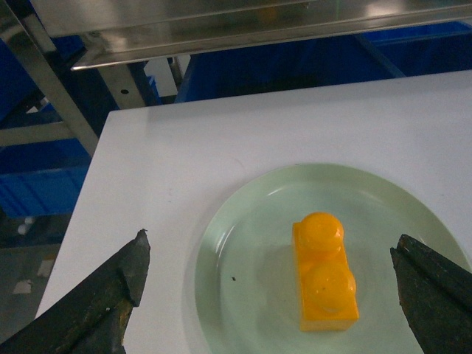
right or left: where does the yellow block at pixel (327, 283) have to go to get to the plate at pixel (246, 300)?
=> left
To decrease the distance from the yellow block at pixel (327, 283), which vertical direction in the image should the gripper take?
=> down
